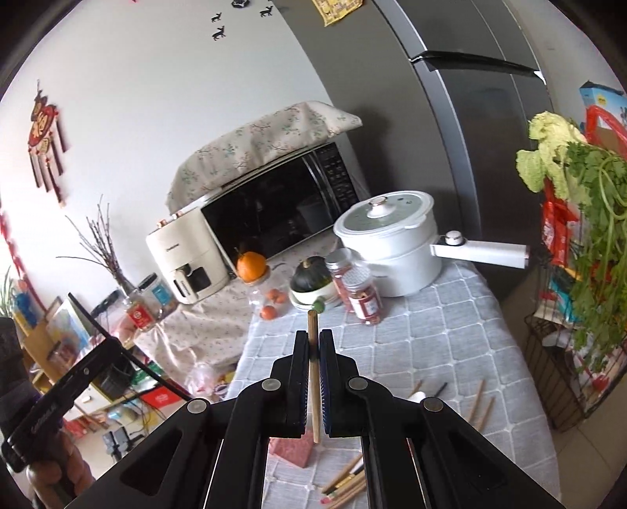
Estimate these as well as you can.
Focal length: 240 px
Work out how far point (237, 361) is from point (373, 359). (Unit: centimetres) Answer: 60
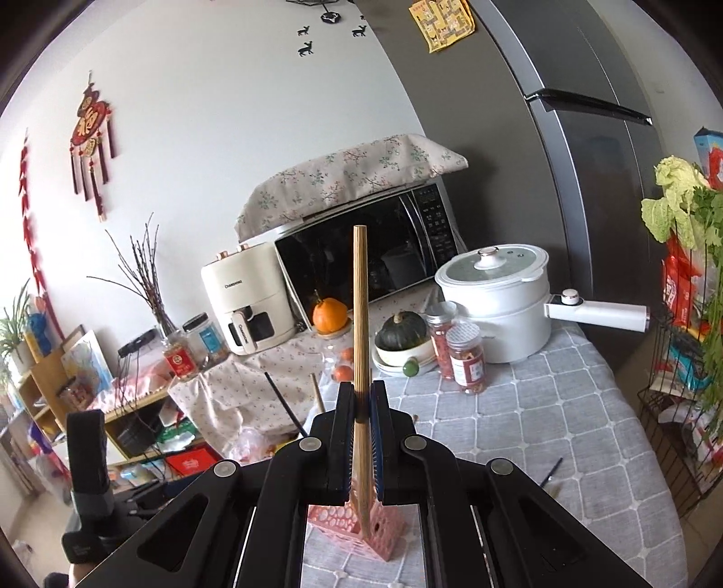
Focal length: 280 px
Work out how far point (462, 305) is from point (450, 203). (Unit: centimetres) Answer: 66
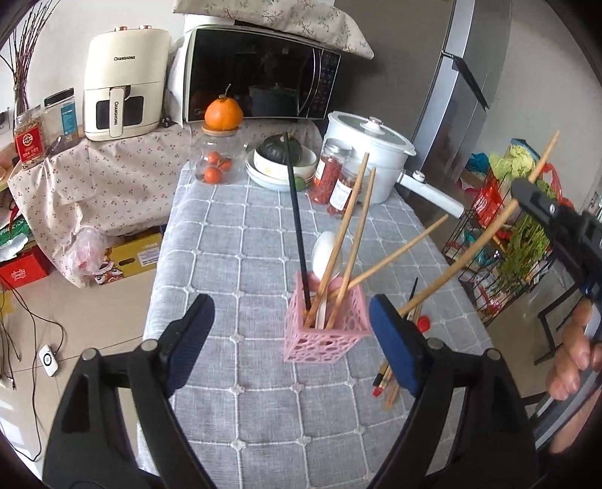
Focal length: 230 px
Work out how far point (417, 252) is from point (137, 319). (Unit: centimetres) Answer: 74
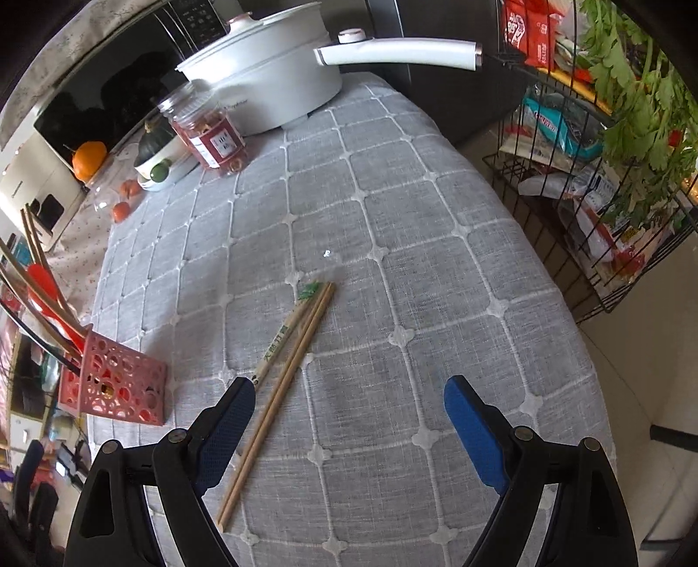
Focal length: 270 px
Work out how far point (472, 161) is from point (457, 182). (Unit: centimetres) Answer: 51
